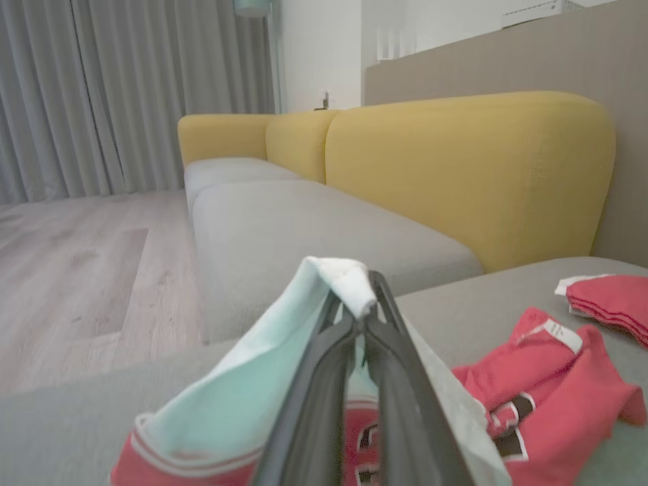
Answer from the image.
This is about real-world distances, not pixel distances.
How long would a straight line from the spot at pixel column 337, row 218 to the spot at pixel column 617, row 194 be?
Roughly 69.6 centimetres.

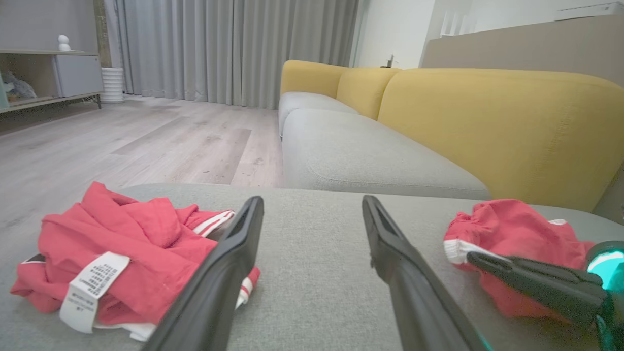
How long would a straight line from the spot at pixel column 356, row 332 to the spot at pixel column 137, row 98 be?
Roughly 374.8 centimetres.

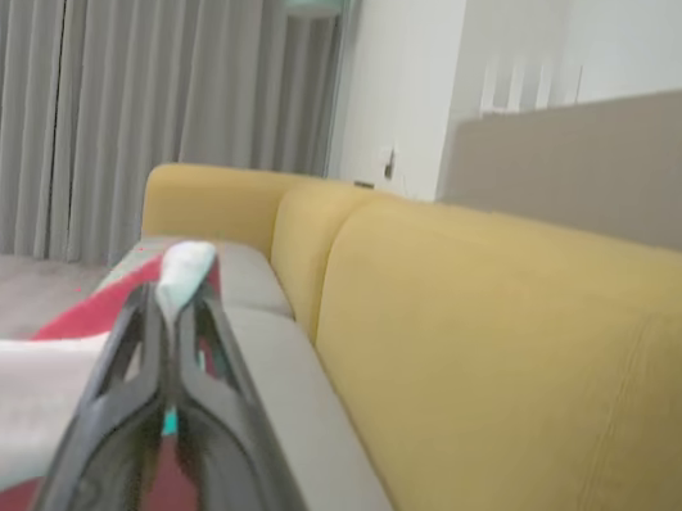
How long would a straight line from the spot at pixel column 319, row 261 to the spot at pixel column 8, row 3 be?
Roughly 276.7 centimetres.

